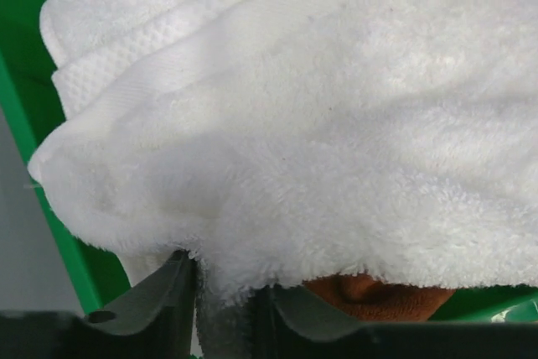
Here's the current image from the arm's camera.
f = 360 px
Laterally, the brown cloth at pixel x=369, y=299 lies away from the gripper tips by 62 millimeters to the right.
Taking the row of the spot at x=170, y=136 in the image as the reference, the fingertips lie below it.
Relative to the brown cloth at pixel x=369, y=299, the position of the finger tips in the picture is higher.
